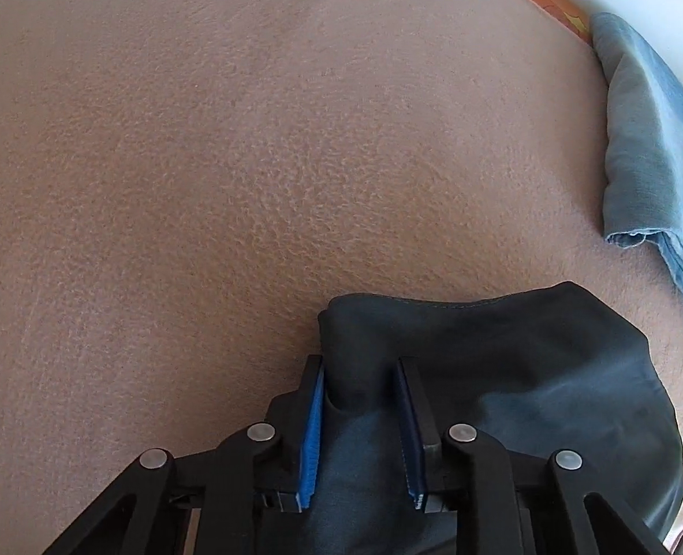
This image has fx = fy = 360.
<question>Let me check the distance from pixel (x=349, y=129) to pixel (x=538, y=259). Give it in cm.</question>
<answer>11.1 centimetres</answer>
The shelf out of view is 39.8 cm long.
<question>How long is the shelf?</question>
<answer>39.8 cm</answer>
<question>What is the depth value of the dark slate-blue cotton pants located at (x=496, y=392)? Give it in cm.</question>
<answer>12.4 centimetres</answer>
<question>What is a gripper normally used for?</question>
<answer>A gripper is used for grasping and moving things.</answer>
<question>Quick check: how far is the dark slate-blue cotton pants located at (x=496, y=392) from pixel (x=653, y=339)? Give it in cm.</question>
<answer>17.1 centimetres</answer>
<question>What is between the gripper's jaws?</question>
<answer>Dark fabric</answer>
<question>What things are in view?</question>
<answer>A black gripper with blue pads, a dark piece of fabric, a blue cloth item, a brownish-pink fuzzy surface and a bit of something orange are in view.</answer>
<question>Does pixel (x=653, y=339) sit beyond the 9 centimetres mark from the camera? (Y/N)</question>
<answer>Y</answer>
